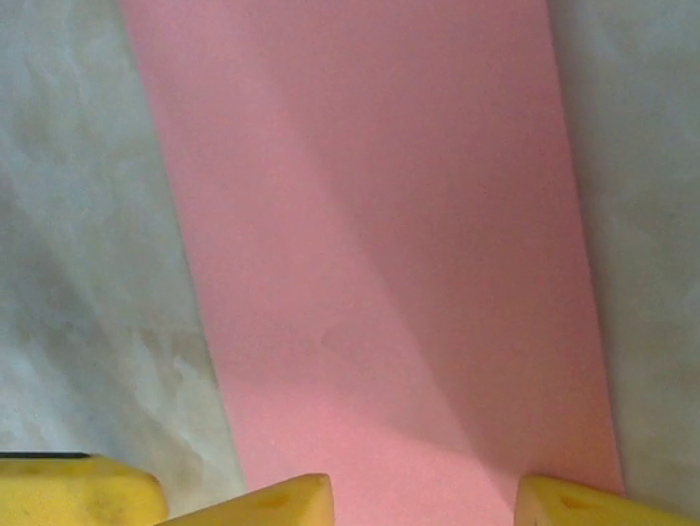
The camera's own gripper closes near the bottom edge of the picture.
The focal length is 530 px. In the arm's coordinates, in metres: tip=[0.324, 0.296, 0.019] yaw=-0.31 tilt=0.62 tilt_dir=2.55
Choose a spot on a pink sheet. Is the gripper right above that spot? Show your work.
Pink sheet: at (362, 129)
Going straight down, the gripper lands at: (457, 474)
Offset right in the image ≈ -0.020 m
Offset up in the image ≈ 0.064 m
Image right, in the arm's axes = (cos(yaw), sin(yaw)) = (cos(-0.31), sin(-0.31)) = (0.952, -0.305)
Image up, in the arm's axes = (-sin(yaw), cos(yaw)) = (0.305, 0.952)
Move = offset right × image right + offset up × image up = -0.020 × (0.952, -0.305) + 0.064 × (0.305, 0.952) = (0.000, 0.067) m
Goal = tip + move = (0.324, 0.296) + (0.000, 0.067) = (0.324, 0.363) m
Length of the move = √(0.000² + 0.067²) = 0.067 m
Lined up (within 0.02 m)? 0.067 ≥ 0.02, so no
